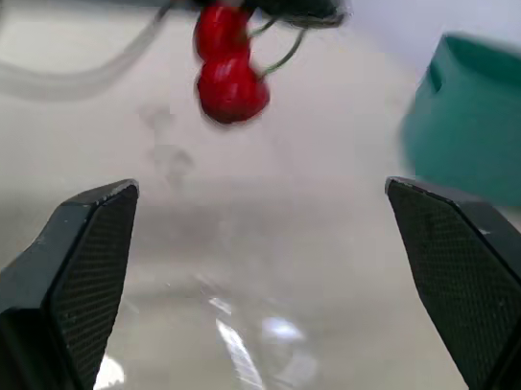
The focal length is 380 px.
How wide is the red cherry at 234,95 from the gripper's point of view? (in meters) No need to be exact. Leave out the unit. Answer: 0.03
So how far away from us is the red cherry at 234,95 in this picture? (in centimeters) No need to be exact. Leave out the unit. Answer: 16
